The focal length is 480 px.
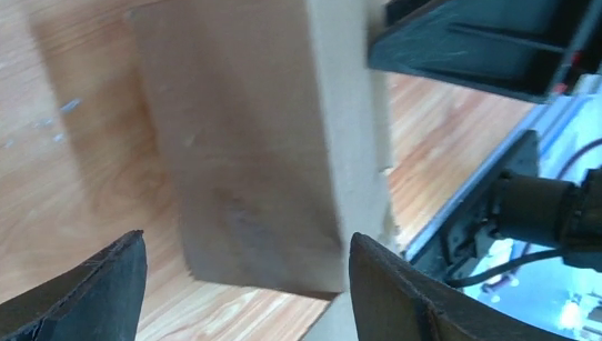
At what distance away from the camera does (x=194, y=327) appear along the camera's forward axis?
24.3 cm

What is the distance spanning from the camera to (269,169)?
6.16 inches

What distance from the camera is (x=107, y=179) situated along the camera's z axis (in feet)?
0.646

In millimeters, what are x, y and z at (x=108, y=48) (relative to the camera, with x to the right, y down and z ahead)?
(-79, -50, 190)

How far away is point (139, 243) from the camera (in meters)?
0.132

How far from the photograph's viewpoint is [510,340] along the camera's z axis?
75 mm

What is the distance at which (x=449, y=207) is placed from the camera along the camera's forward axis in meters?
0.435

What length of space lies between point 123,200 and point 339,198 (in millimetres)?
103

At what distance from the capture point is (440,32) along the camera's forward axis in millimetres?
217

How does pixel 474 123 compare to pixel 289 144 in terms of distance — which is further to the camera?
pixel 474 123

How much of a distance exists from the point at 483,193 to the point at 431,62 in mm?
267

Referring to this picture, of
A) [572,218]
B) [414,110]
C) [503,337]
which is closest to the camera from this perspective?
[503,337]

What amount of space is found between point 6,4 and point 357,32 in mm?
131

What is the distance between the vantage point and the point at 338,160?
0.151 m

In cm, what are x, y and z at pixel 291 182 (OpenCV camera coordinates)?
(-0.3, 0.4, 15.4)

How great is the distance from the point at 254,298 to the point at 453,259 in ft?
0.752

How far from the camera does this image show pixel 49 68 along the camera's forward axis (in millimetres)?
174

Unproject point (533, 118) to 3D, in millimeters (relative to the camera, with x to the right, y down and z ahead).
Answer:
(252, -57, 552)

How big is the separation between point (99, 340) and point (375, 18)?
0.184 m

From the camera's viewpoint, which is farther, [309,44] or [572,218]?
[572,218]

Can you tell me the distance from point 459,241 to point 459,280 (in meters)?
0.037

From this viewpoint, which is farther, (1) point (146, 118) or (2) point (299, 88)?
(1) point (146, 118)

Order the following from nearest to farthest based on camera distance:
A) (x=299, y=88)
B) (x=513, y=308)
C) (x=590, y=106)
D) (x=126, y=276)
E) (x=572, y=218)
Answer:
(x=126, y=276) < (x=299, y=88) < (x=572, y=218) < (x=513, y=308) < (x=590, y=106)
